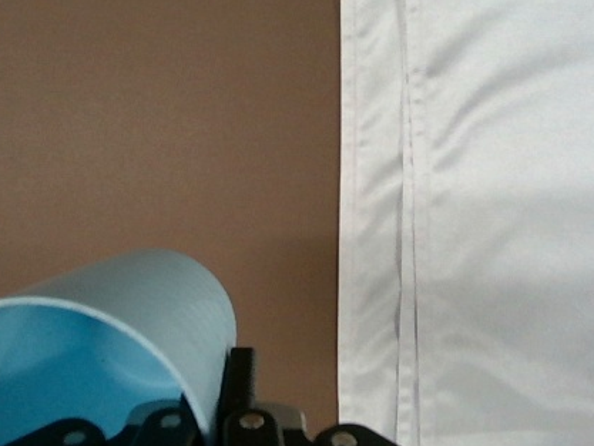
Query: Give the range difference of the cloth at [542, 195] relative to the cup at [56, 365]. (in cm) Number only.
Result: 22.5
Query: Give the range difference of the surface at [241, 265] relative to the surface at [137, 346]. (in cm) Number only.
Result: 20.8
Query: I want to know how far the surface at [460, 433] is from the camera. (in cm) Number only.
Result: 41.1
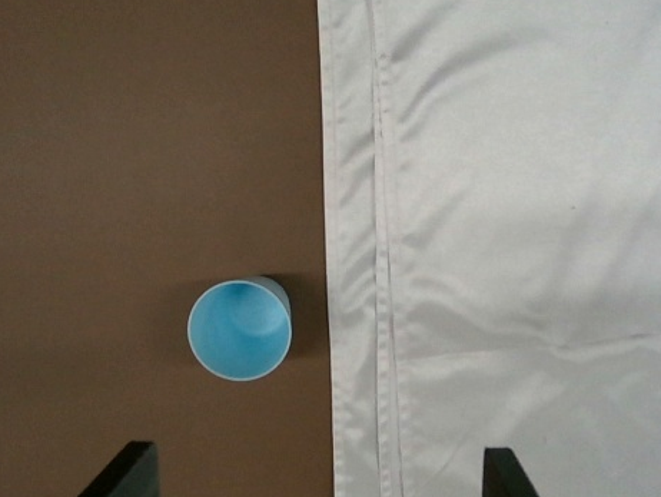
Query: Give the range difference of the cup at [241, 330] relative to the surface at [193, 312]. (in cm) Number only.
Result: 7.3
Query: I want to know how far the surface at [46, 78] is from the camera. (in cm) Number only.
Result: 47.4
